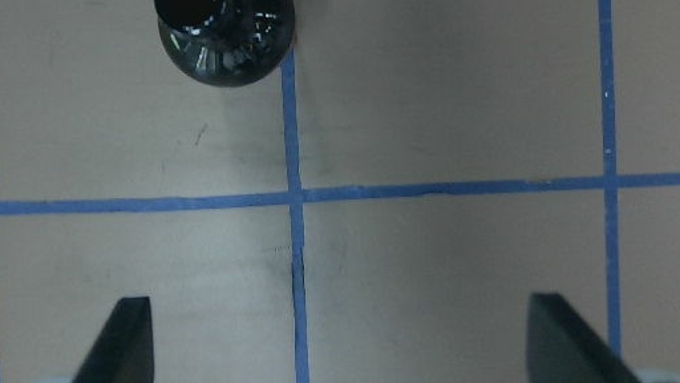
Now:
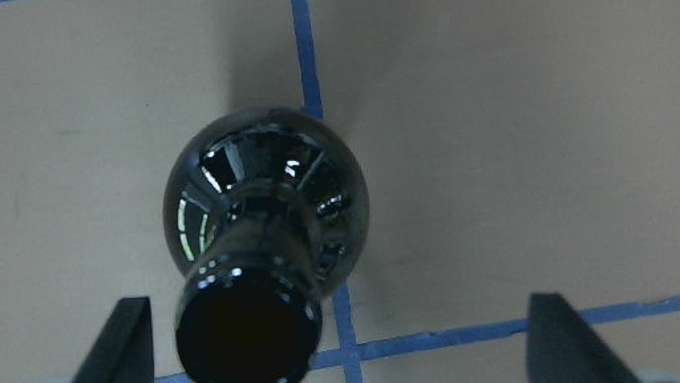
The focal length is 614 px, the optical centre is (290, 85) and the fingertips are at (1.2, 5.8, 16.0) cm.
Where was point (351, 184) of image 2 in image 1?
[286, 8]
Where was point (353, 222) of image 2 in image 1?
[281, 38]
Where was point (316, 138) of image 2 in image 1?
out of view
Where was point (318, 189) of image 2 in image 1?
[261, 4]
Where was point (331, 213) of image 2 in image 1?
[265, 22]
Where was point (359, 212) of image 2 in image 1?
[286, 34]
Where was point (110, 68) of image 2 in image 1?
out of view
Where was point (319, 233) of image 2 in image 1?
[252, 24]
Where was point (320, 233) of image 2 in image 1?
[253, 25]
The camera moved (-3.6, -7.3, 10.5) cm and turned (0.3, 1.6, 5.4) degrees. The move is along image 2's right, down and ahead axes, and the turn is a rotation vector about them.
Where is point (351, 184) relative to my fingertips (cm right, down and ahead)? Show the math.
Match in image 1: (286, 8)
Lens distortion: small
With the camera's turn undone = (286, 8) rotated by (-0.3, -1.6, -5.4) degrees = (262, 13)
Parallax in y = 13 - 184 = -171 px
Pixels from centre = 13 - 85 = -72 px
Depth = (focal length · move down - pixels from centre · move ahead) / parallax = (614 · (-7.3) - (-72) · 10.5) / (-171) = (-4482.2 - (-756)) / (-171) = -3726.2 / (-171) = 21.8 cm
Right of the camera = (x - centre x) · depth / focal length = (351 - 290) · 21.8 / 614 = 2.2 cm
Down from the camera = (y - centre y) · depth / focal length = (184 - 85) · 21.8 / 614 = 3.5 cm
Offset = (right, down, depth) - fingertips = (2.2, 3.5, 21.8) - (1.2, 5.8, 16.0) = (1.0, -2.3, 5.8) cm
Is that point where the fingertips would close? no
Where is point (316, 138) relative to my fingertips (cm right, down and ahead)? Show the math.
Match in image 1: out of view, so can't triangulate
Depth by eye ≈ 21.1 cm
Right of the camera = (x - centre x) · depth / focal length = (316 - 290) · 21.1 / 614 = 0.9 cm
Down from the camera = (y - centre y) · depth / focal length = (138 - 85) · 21.1 / 614 = 1.8 cm
Offset = (right, down, depth) - fingertips = (0.9, 1.8, 21.1) - (1.2, 5.8, 16.0) = (-0.3, -4.0, 5.1) cm
Is that point where the fingertips would close? no
